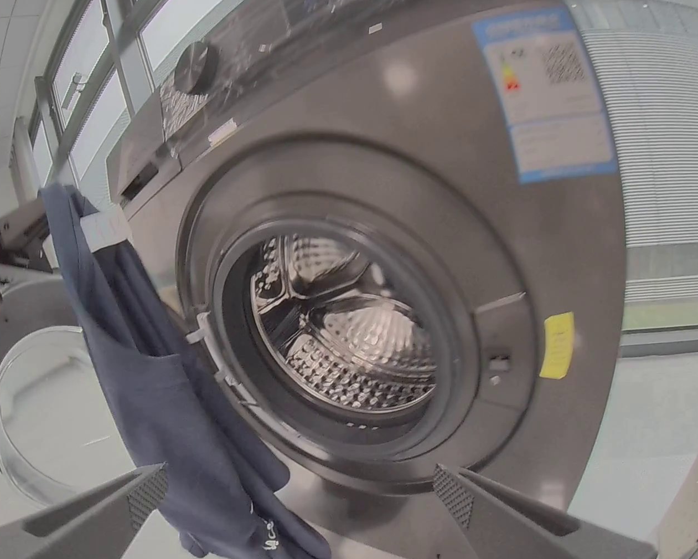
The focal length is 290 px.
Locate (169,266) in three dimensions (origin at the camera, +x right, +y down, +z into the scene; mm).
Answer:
(-265, -26, 379)

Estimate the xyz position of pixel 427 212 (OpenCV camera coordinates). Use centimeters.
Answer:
(5.9, -5.1, 21.8)

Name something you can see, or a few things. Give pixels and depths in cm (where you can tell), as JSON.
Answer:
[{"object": "hanging shirt", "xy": [172, 396]}, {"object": "drum", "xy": [339, 332], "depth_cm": 66.8}]

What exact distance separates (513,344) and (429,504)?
0.857 ft

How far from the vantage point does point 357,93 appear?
0.652ft

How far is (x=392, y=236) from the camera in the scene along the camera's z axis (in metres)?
0.239

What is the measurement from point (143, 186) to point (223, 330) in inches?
9.48

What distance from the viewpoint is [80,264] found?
148 millimetres

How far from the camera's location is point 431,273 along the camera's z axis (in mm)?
235

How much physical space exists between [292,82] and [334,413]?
1.396 ft

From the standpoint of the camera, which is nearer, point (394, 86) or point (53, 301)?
point (394, 86)

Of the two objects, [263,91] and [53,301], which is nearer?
[263,91]

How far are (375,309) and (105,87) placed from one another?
2210mm

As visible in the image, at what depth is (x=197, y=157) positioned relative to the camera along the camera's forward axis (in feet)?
0.906

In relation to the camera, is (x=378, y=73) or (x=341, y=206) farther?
(x=341, y=206)

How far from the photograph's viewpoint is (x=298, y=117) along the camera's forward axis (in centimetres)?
22.2

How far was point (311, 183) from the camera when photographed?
0.822 ft

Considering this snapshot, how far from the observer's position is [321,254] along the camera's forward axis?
626mm
